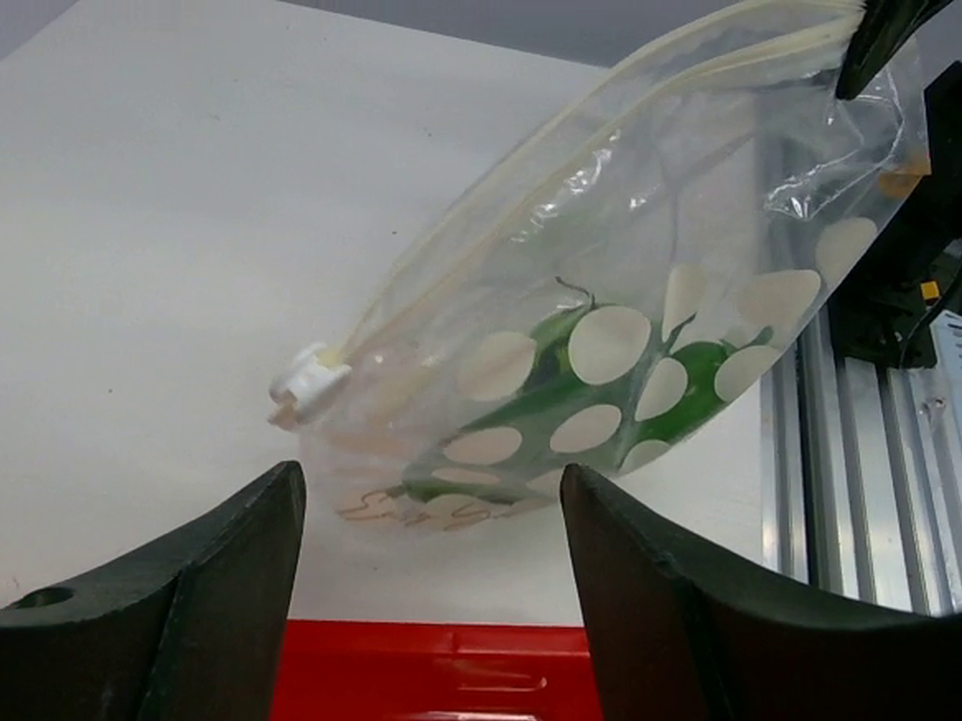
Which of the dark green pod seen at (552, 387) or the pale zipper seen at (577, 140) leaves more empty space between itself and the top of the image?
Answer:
The dark green pod.
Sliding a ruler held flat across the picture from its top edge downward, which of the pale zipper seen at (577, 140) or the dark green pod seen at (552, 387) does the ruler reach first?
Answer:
The pale zipper.
